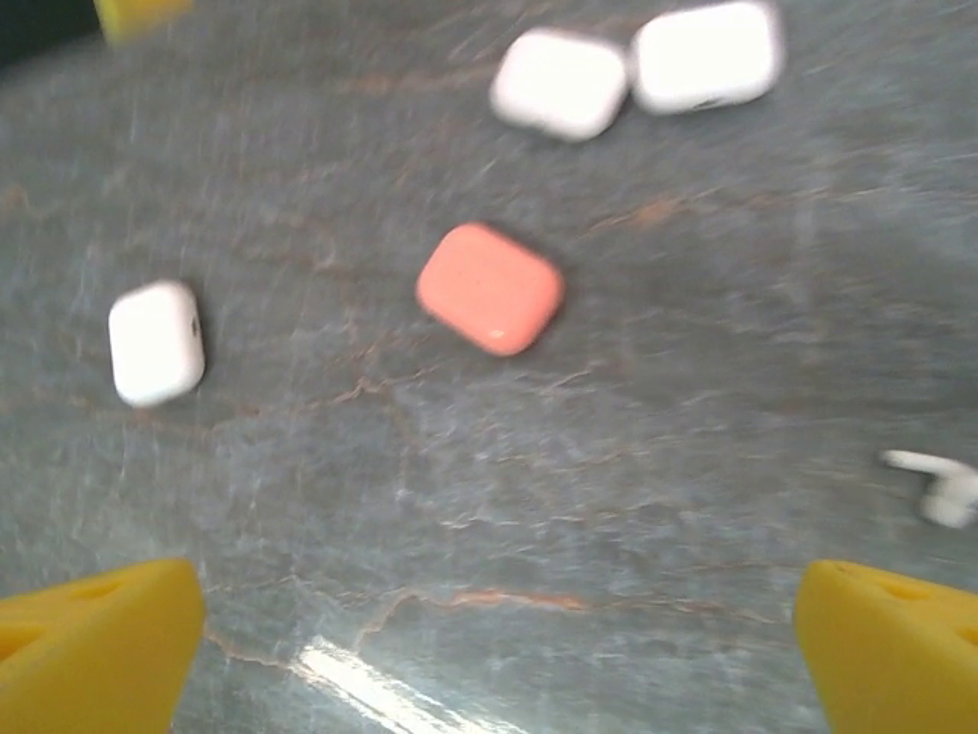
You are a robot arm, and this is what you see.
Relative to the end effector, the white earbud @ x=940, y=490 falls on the right.
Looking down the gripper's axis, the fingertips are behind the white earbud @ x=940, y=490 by 10 cm.
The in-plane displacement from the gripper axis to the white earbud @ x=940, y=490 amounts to 16 cm to the right and 6 cm down.
